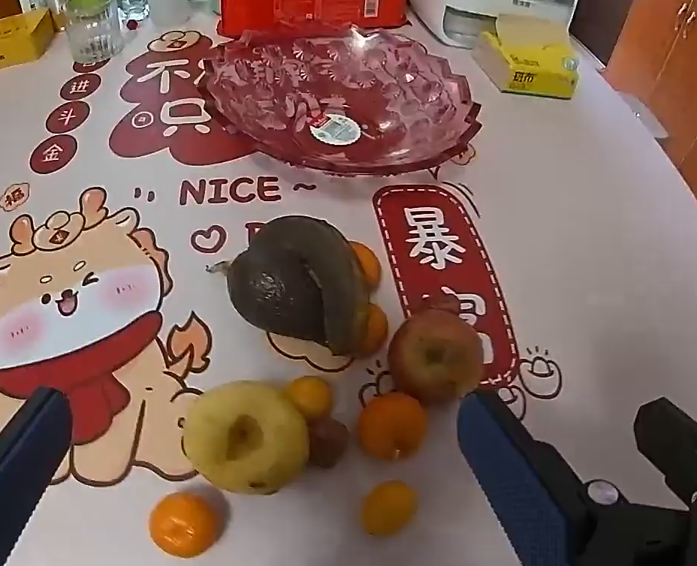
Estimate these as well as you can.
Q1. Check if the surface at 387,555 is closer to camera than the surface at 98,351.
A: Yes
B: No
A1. A: Yes

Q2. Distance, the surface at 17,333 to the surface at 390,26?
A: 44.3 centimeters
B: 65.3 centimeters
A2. B: 65.3 centimeters

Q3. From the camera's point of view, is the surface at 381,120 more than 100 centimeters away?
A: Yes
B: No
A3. B: No

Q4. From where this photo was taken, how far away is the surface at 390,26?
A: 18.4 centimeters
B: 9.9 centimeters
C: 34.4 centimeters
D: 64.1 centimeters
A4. D: 64.1 centimeters

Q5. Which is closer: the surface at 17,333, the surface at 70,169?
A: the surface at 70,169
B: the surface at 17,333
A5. B: the surface at 17,333

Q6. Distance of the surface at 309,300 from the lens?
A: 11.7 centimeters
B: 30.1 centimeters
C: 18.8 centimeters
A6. B: 30.1 centimeters

